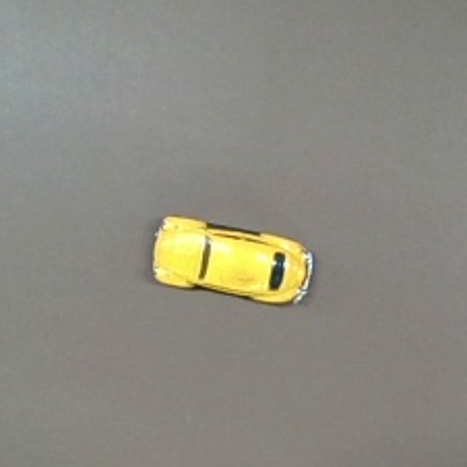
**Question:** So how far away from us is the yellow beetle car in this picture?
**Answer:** 21.1 inches or so.

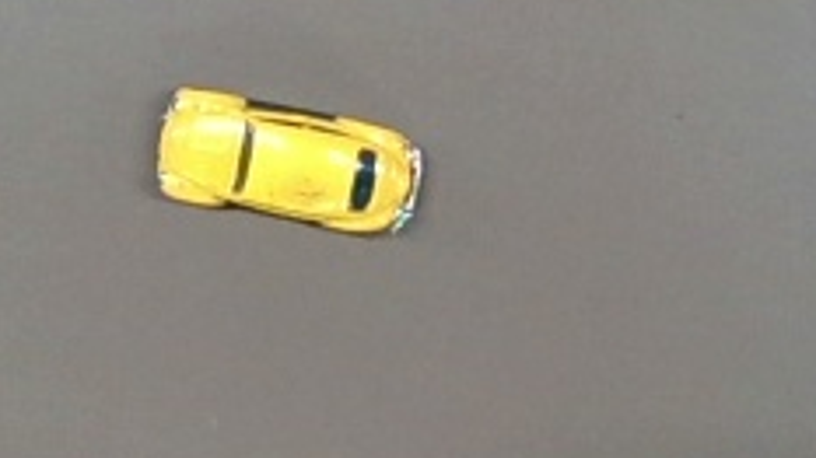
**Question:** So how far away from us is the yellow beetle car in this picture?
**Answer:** 21.7 inches or so.

